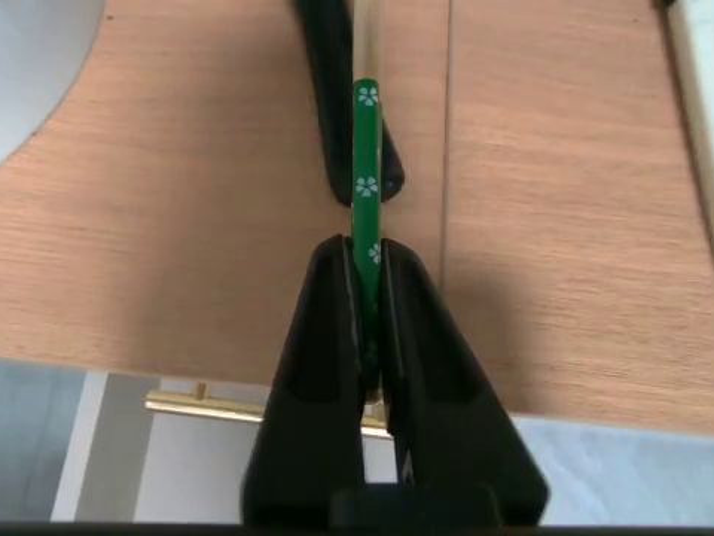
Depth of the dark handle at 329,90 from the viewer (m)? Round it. Its depth is about 0.15 metres.
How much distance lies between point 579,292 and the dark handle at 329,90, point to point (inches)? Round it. Around 4 inches.
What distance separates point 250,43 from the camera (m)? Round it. Approximately 0.15 metres.
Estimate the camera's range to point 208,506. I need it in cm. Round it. Around 49 centimetres.
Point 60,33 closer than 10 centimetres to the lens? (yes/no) no
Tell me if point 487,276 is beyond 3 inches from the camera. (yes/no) yes
